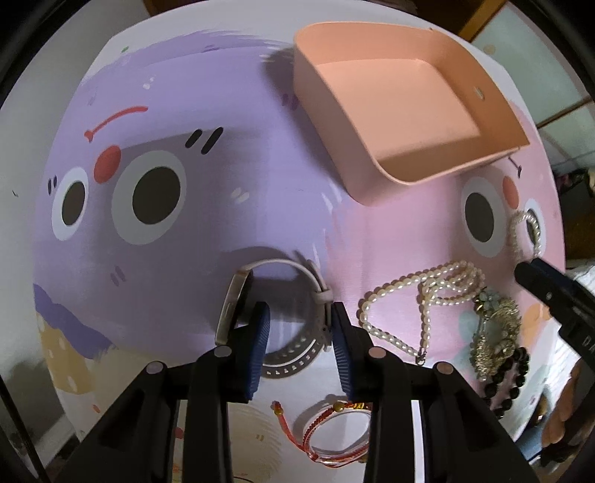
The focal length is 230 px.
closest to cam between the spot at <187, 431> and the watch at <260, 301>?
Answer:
The spot at <187, 431>.
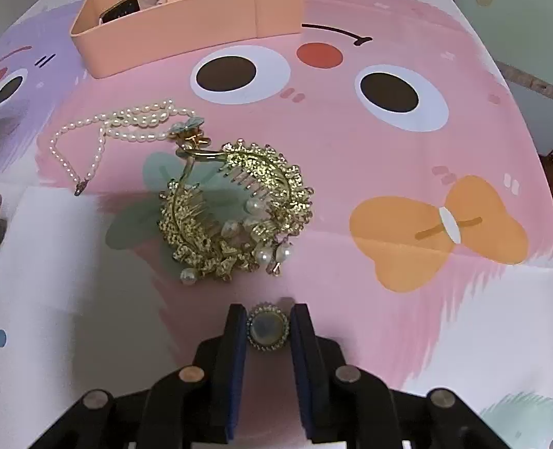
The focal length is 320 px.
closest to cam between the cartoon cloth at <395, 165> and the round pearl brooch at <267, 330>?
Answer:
The round pearl brooch.
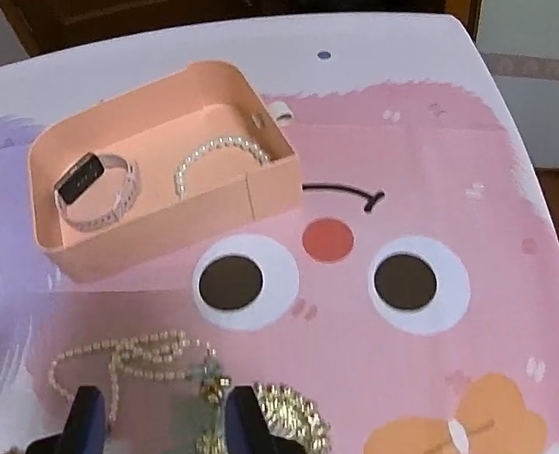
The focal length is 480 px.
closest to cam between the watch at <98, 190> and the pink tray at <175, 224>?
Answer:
The pink tray.
